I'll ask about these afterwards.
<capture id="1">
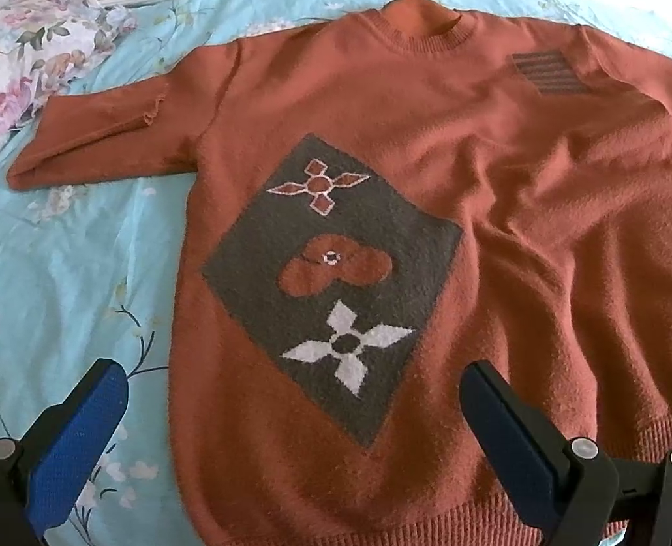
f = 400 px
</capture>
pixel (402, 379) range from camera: 205 millimetres
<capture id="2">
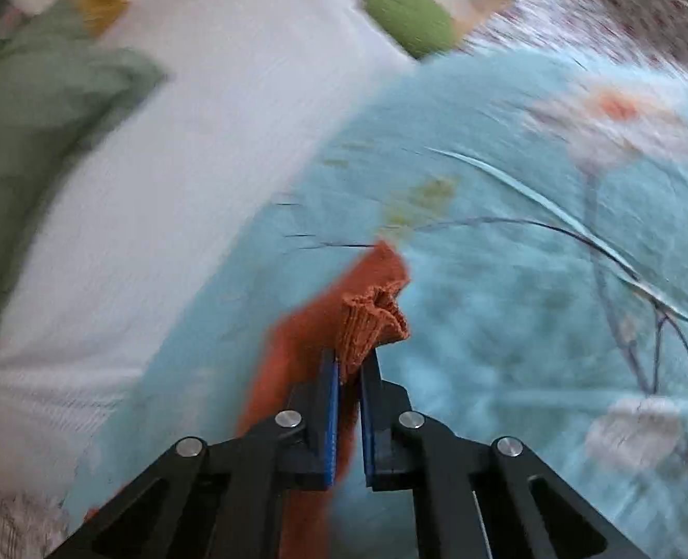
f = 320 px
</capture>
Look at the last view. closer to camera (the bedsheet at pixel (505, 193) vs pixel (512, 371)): pixel (512, 371)
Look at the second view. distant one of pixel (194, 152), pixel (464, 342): pixel (194, 152)
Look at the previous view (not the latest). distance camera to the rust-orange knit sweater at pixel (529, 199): 276 millimetres
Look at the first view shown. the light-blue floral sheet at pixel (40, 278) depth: 252 millimetres
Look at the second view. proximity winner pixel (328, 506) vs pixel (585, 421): pixel (585, 421)
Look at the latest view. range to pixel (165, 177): 325 millimetres
